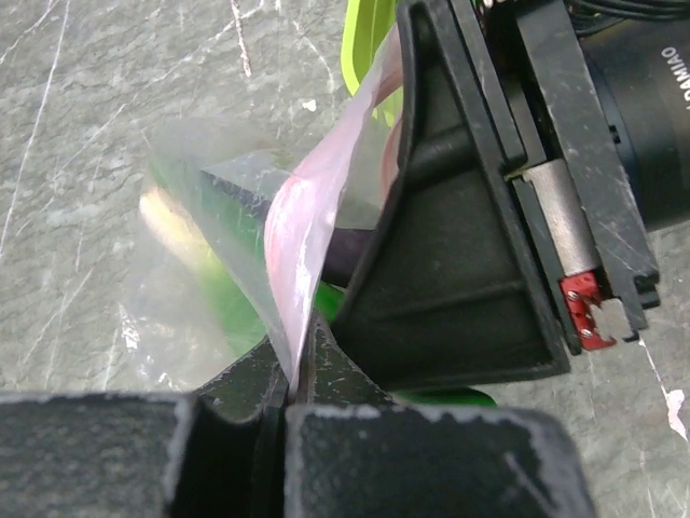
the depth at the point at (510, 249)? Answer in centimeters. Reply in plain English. It's roughly 11.8 cm from the lens.
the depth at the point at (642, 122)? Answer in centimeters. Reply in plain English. It's roughly 10.7 cm from the lens.
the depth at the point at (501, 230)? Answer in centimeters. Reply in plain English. It's roughly 11.8 cm from the lens.
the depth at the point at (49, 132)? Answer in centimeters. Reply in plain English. It's roughly 42.0 cm from the lens.
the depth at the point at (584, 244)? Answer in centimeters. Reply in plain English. It's roughly 11.3 cm from the lens.
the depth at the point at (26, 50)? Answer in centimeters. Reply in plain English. It's roughly 44.4 cm from the lens.
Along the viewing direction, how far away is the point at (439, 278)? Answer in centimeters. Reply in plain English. It's 12.9 cm away.
